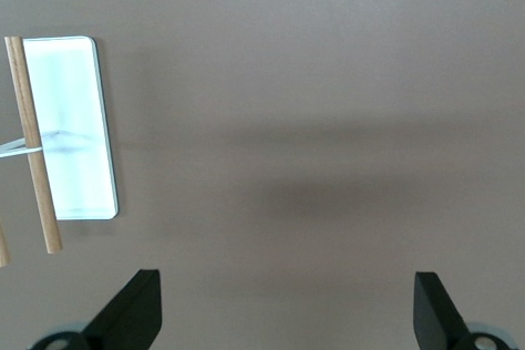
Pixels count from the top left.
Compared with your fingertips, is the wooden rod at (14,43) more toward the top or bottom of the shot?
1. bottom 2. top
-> 2
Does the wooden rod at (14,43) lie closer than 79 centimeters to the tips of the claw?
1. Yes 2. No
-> 1
